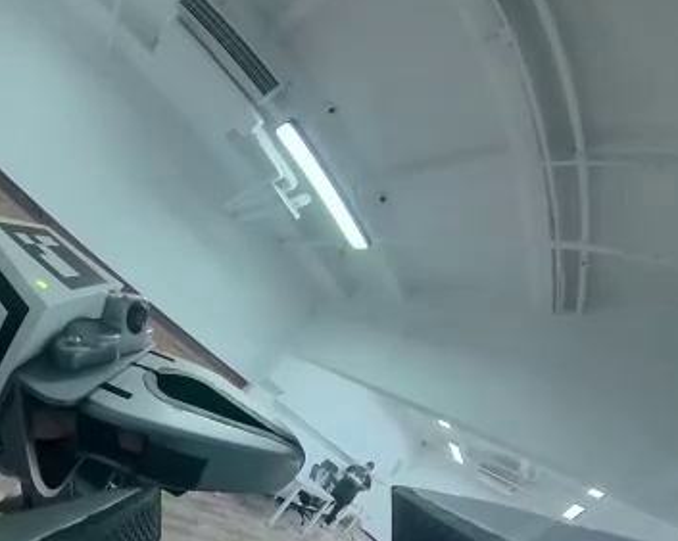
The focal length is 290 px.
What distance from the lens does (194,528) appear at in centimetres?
177.6

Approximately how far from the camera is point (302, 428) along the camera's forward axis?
4465mm

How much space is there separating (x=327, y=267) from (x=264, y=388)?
76.55 inches

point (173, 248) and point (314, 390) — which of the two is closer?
point (173, 248)

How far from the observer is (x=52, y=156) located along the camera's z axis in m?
2.20

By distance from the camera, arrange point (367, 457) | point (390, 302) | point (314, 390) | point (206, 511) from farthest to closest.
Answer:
point (367, 457), point (314, 390), point (390, 302), point (206, 511)

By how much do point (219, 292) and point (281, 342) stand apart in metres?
1.20

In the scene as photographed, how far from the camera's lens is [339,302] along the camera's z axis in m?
4.34

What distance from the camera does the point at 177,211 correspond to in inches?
122.90

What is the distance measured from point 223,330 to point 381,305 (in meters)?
2.09

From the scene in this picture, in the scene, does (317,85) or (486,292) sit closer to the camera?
(317,85)

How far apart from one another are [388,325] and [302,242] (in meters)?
1.50

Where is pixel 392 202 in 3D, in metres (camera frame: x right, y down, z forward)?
(0.531, -0.674, 2.980)

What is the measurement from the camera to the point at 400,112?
2.30 metres

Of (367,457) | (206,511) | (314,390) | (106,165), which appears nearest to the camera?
(206,511)

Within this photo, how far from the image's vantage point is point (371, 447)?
5.78 m

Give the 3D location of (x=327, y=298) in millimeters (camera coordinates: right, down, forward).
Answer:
(-171, 421, 4503)

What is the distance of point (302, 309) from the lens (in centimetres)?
428.8

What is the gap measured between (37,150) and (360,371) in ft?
14.40

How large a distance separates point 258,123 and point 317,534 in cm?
613.3

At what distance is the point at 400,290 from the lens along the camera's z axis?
3656mm

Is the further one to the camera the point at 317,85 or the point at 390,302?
the point at 390,302

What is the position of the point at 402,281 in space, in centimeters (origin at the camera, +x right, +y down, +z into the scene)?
(78.3, 11.7, 367.8)
